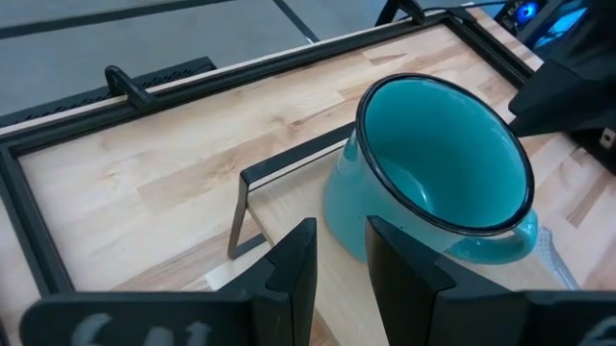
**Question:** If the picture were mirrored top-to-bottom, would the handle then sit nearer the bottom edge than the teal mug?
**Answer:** no

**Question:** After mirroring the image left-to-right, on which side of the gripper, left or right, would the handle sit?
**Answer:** left

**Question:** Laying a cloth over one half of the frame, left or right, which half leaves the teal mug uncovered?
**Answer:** left

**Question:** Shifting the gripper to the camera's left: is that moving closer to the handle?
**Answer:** no

